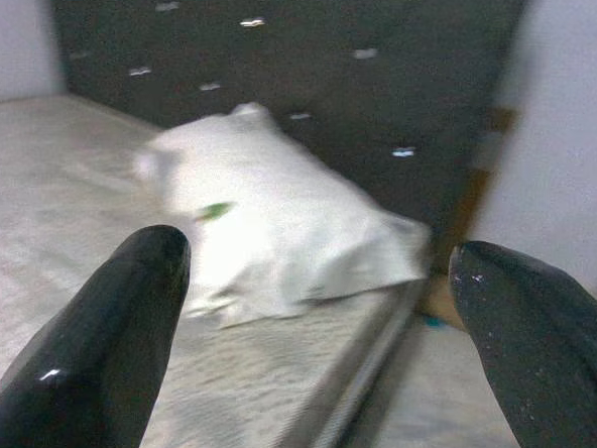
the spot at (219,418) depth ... 518 mm.
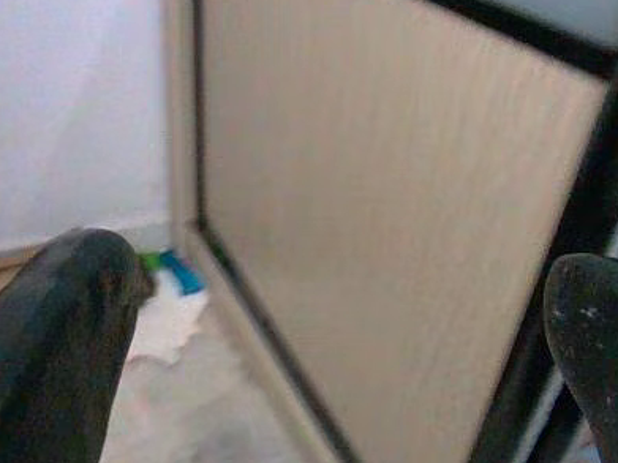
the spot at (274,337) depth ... 1045 mm.
